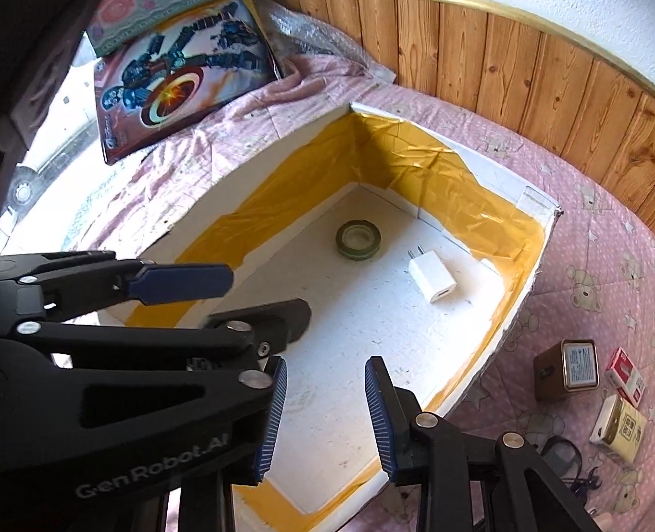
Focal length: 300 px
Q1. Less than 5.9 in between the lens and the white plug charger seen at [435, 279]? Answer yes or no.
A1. No

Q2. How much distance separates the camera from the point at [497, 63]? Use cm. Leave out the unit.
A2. 35.2

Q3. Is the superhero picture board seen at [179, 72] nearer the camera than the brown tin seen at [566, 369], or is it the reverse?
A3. brown tin

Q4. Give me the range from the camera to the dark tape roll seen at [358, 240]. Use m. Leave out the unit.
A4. 0.315

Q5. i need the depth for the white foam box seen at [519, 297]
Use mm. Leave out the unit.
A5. 145

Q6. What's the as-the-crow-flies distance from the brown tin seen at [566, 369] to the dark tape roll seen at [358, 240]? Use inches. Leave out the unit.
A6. 9.6

